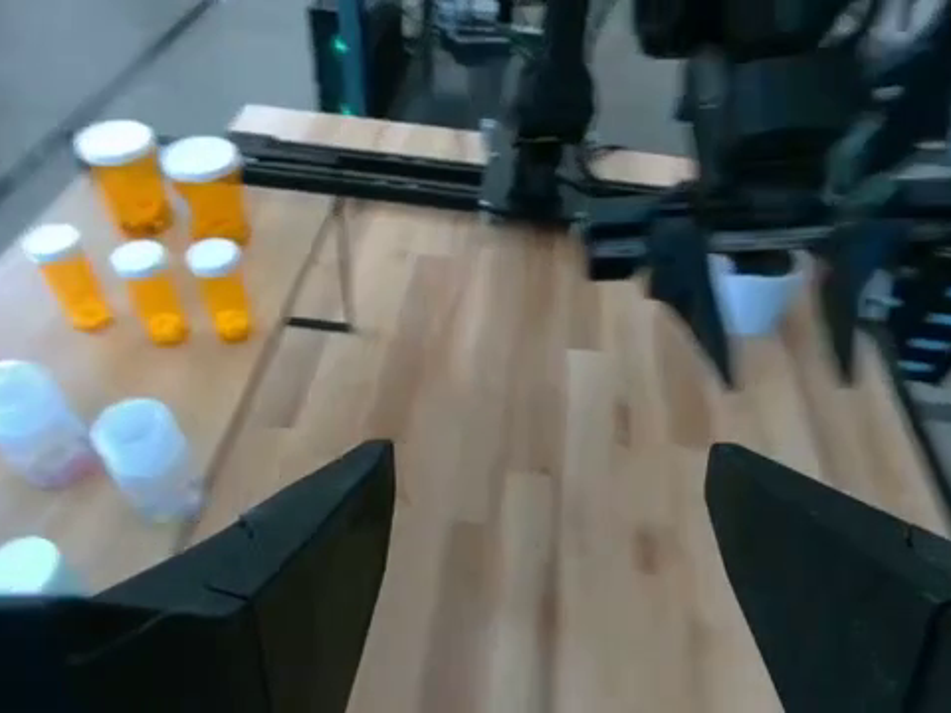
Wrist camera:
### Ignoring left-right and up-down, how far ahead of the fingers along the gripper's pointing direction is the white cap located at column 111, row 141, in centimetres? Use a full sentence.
Along where the gripper points, the separation between its tips and the white cap located at column 111, row 141 is 33.9 cm.

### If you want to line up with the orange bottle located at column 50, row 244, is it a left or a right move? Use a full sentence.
To center on the orange bottle located at column 50, row 244, the arm must translate left.

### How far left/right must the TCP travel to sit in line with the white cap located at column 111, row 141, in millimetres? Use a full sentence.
Relative to the jaws, the side-to-side position of the white cap located at column 111, row 141 is 267 mm to the left.

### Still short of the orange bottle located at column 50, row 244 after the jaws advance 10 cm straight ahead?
Yes.

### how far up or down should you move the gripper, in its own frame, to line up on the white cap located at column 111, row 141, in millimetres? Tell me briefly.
Shift 49 mm up.

